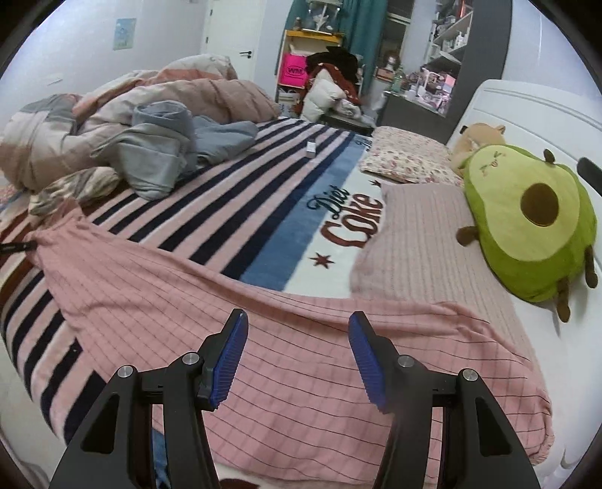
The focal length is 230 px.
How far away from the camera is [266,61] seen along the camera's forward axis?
2.179 meters

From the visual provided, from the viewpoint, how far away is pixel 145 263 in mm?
315

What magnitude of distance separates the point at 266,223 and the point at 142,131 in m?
0.382

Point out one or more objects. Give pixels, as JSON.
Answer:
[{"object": "avocado plush", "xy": [527, 230]}, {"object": "crumpled duvet", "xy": [113, 109]}]

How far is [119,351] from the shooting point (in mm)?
214

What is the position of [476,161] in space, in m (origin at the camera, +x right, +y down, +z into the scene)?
(0.412, -0.214, 0.375)

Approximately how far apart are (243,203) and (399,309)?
37.7cm

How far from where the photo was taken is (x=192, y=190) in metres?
0.494

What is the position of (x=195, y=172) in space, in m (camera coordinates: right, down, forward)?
(-0.270, -0.226, 0.555)

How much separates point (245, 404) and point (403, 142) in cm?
106.4

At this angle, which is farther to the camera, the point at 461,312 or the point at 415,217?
the point at 415,217

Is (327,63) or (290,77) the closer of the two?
(327,63)

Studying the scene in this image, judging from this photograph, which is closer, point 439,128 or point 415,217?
point 415,217

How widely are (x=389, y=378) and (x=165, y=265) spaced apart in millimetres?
353

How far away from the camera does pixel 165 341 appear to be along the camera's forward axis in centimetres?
24.3

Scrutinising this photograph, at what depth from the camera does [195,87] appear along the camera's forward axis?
61.1 cm

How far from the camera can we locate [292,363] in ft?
0.750

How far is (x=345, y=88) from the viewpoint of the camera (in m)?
1.491
